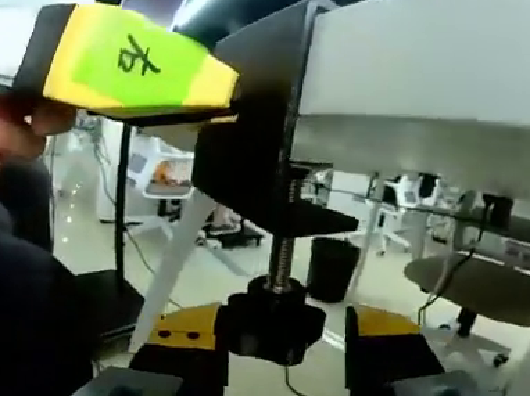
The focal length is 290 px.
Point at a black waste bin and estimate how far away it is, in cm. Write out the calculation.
Position in the image: (335, 255)
Edge pixels: (310, 268), (353, 273)
Size in pixels = sqrt((353 - 310)**2 + (273 - 268)**2) = 43 px
True size ~ 22.3 cm
Distance = focal length * true size / size in pixels = 290 * 22.3 / 43 = 150.4 cm
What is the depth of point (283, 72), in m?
0.061
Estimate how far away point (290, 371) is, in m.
0.817
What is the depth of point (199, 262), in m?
1.591
